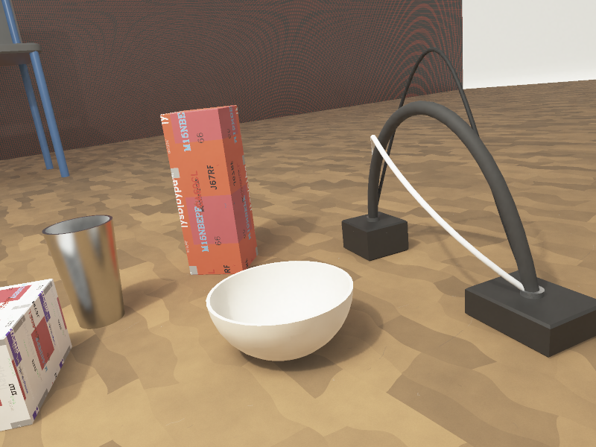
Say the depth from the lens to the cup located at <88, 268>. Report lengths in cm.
46.1
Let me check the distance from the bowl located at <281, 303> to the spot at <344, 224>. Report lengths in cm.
19.5
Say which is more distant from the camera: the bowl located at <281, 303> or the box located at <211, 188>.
box
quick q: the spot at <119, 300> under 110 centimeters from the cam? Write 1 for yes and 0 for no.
1
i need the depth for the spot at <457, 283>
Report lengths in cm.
49.2
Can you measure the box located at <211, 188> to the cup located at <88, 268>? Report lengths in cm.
16.8
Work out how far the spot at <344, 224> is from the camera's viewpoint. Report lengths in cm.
61.6
